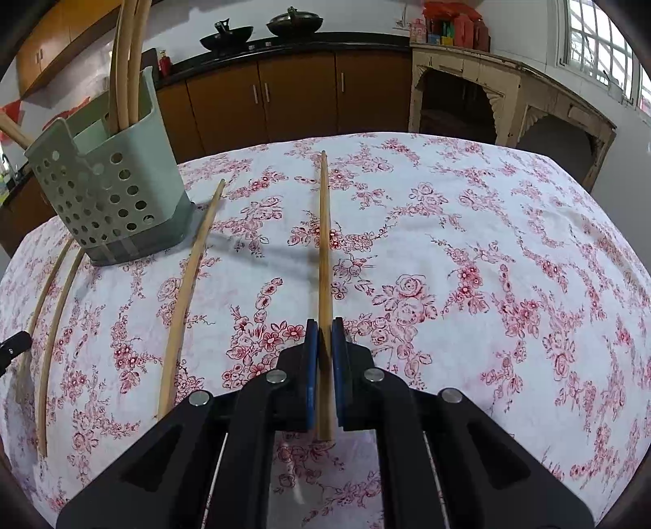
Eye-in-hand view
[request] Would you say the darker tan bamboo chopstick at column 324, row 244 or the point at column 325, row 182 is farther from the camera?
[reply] The point at column 325, row 182, I'd say.
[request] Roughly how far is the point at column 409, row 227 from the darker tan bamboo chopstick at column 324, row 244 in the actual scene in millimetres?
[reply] About 67 mm.
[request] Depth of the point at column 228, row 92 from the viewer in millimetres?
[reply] Roughly 974 mm from the viewpoint.
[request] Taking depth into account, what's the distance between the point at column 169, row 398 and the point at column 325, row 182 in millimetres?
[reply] Best guess: 208 mm.
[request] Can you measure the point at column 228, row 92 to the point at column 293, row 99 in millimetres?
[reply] ~343 mm
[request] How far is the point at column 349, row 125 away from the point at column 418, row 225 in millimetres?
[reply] 1278 mm or so.
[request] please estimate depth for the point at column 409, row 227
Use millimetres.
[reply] Roughly 183 mm from the viewpoint.
